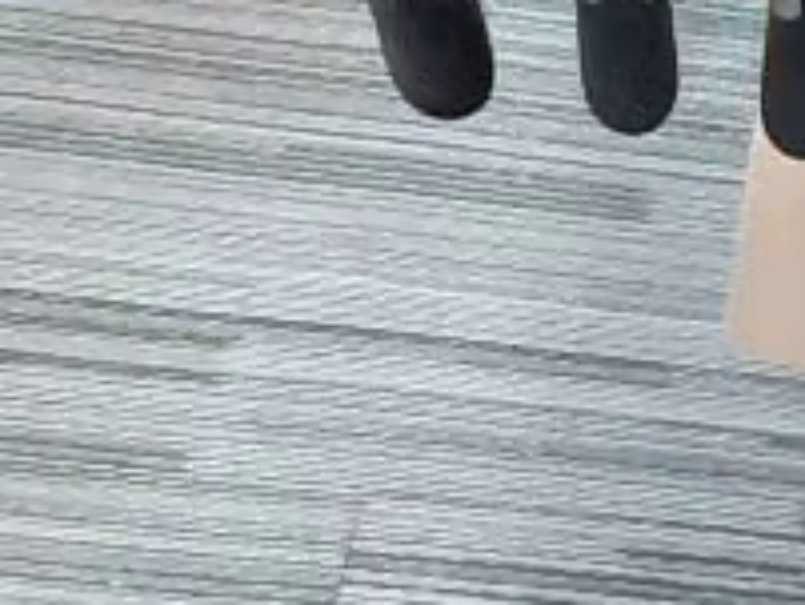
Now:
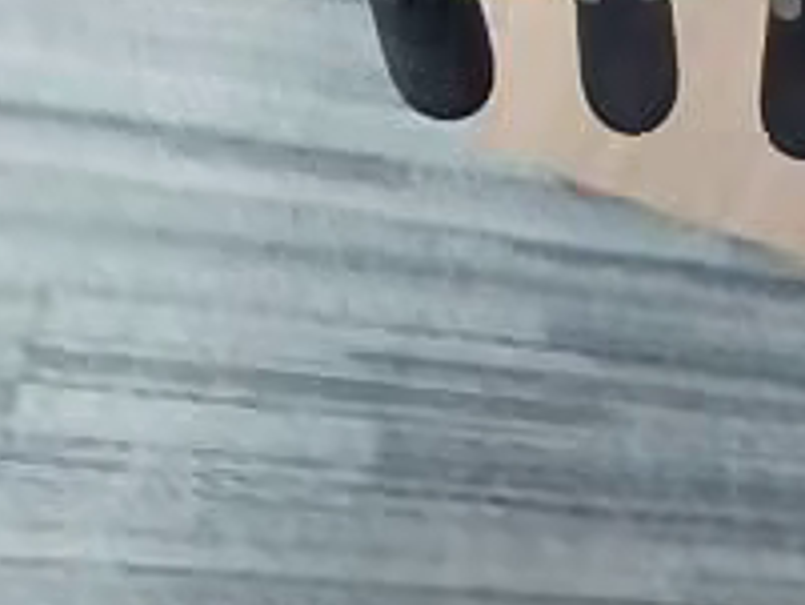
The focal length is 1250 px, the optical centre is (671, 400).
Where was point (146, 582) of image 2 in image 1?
out of view
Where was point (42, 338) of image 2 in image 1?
[356, 542]
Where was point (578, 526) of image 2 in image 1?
out of view
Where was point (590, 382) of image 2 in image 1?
out of view
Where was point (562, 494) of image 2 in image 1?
out of view
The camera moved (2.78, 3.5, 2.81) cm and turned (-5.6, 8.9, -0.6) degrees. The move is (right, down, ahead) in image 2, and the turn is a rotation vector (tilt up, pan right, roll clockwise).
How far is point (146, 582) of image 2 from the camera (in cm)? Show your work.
Same point in image 1: out of view, so can't triangulate
Depth by eye ≈ 48.9 cm
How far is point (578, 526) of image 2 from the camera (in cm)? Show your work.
Same point in image 1: out of view, so can't triangulate
Depth by eye ≈ 52.7 cm
